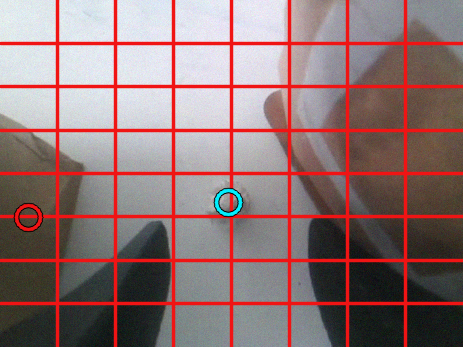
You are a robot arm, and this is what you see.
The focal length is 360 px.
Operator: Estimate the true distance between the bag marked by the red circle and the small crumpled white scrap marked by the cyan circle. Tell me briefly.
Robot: Approximately 0.079 m.
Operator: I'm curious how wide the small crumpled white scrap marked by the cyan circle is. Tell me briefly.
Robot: roughly 0.018 m
